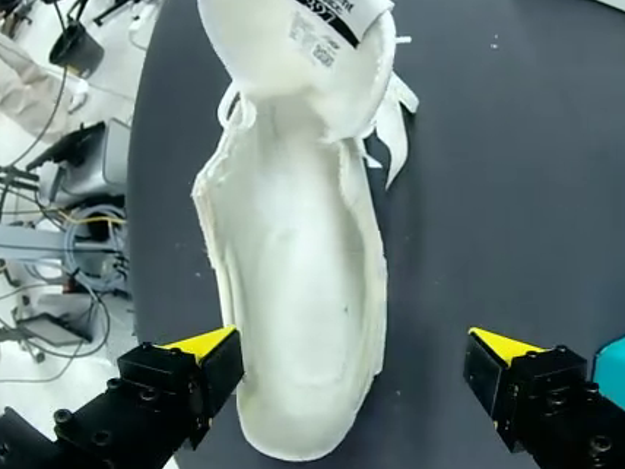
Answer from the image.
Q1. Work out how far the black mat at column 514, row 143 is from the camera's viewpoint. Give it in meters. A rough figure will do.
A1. It's 0.20 meters away.

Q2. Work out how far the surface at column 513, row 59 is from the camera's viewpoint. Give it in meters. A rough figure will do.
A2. It's 0.20 meters away.

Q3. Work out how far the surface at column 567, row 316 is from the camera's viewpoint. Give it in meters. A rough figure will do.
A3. It's 0.18 meters away.

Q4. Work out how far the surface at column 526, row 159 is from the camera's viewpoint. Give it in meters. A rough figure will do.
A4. It's 0.20 meters away.

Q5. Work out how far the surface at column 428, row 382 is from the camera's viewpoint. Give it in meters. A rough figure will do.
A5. It's 0.20 meters away.

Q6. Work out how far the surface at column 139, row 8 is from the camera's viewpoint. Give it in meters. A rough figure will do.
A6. It's 1.20 meters away.

